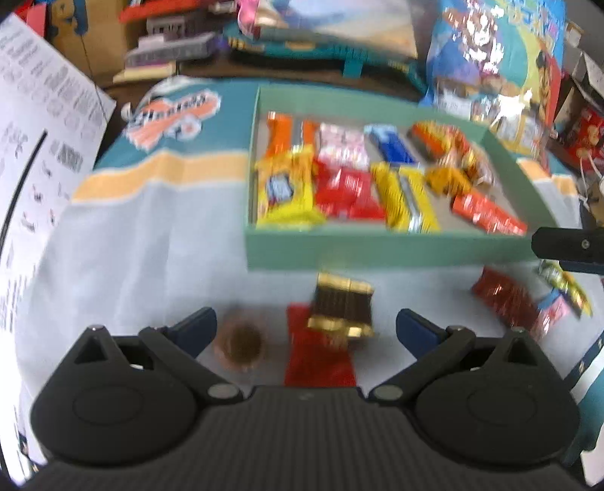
the point at (470, 162) distance to camera = 0.328 metres
camera depth of the dark red packet at (504, 300) = 0.222 metres
dark gold-edged chocolate pack (x, y) = (341, 310)
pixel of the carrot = not visible
camera-nearest of the point at (406, 276) and the round brown cup snack = the round brown cup snack
